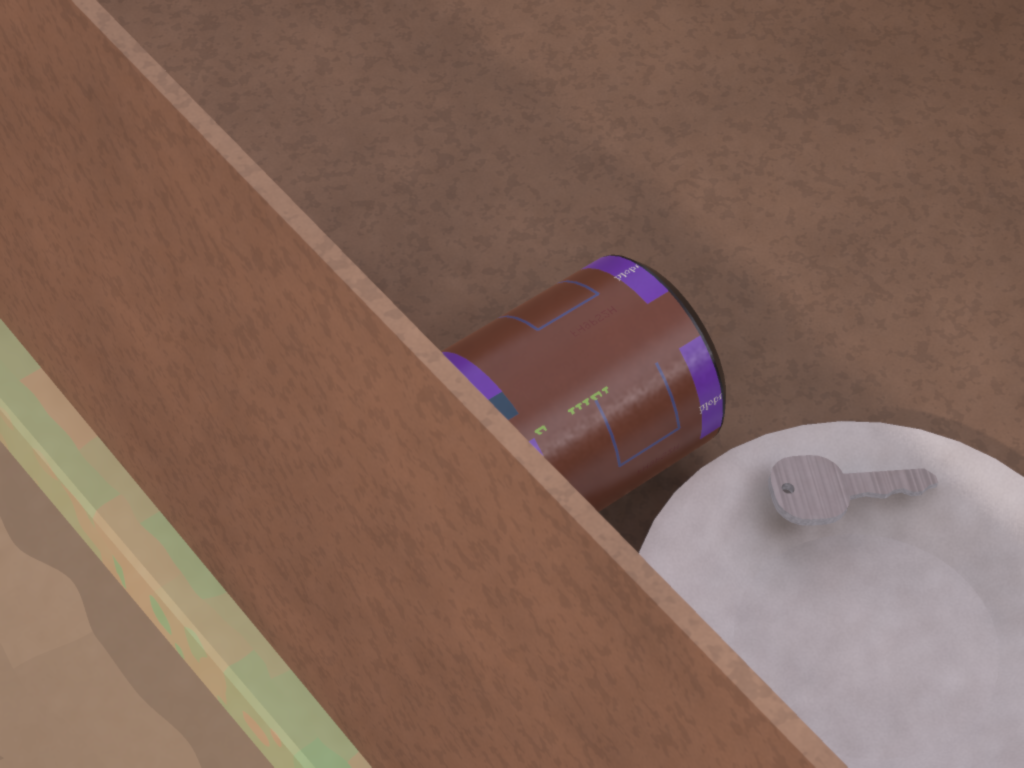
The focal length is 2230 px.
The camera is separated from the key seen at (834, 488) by 67.3 centimetres.
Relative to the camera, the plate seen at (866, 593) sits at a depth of 67.0 centimetres.
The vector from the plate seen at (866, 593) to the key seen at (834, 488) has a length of 3.3 centimetres.
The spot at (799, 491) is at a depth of 67.0 centimetres.
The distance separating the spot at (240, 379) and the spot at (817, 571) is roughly 20.6 centimetres.
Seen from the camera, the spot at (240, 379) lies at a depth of 55.9 centimetres.
